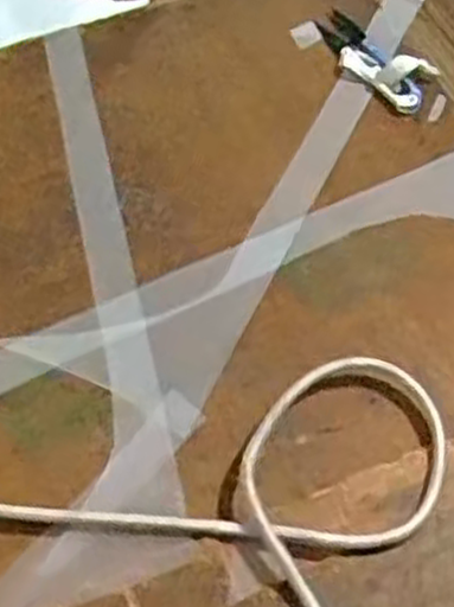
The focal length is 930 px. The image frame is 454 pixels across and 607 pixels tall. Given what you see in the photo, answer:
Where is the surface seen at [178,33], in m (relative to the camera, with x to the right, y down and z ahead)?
(-0.039, -0.211, 0.713)

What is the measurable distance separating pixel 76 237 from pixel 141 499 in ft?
0.614

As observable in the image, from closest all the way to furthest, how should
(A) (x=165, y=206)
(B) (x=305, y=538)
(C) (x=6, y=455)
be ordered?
(B) (x=305, y=538) < (C) (x=6, y=455) < (A) (x=165, y=206)

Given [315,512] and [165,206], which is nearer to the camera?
[315,512]

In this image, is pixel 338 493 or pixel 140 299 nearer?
pixel 338 493

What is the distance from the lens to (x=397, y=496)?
530 millimetres

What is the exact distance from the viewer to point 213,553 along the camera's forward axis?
20.56 inches

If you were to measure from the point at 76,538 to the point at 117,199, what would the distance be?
0.228 metres

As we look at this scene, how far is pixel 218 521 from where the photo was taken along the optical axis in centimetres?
52.7

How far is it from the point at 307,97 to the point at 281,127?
0.036m

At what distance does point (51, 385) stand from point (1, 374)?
3.4 centimetres

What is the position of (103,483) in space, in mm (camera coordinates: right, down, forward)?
(-68, 100, 547)

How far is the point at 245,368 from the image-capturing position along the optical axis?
22.87 inches

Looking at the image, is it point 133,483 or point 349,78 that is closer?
point 133,483

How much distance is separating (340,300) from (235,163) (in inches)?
5.31

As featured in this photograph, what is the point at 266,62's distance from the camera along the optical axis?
27.64 inches

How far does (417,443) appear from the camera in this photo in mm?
548

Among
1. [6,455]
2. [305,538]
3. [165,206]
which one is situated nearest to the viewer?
[305,538]

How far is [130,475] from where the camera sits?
0.548 metres

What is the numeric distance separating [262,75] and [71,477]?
1.072 ft

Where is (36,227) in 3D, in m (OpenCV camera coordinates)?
(-0.128, -0.053, 0.639)

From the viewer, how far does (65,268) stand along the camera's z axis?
622 millimetres

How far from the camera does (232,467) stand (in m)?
0.545
